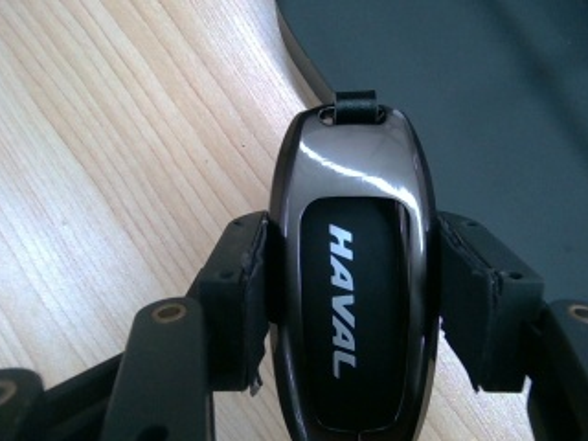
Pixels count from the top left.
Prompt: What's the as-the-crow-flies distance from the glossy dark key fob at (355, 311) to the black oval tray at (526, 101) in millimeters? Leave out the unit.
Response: 154

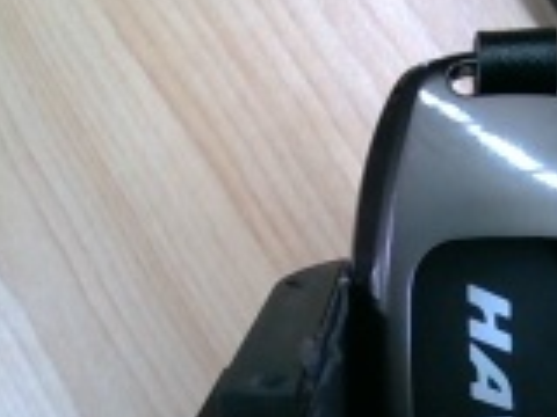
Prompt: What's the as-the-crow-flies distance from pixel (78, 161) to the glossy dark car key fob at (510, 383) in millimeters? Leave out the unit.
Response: 178

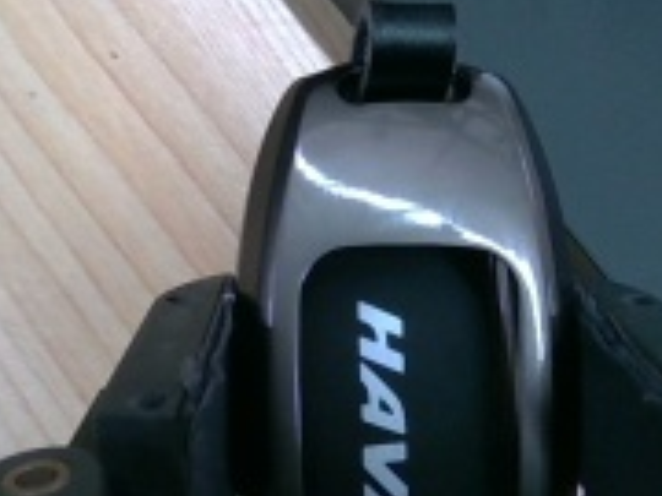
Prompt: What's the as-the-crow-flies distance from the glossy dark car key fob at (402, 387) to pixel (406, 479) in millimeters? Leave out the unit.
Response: 10

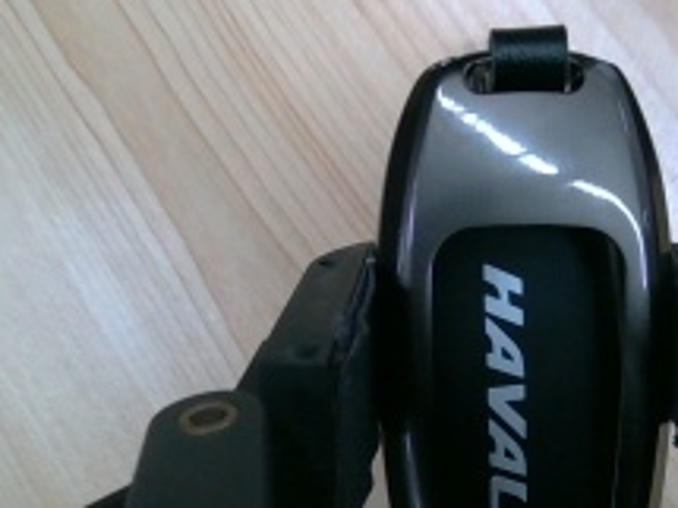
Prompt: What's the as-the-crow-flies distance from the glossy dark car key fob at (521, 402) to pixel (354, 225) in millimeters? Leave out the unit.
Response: 85

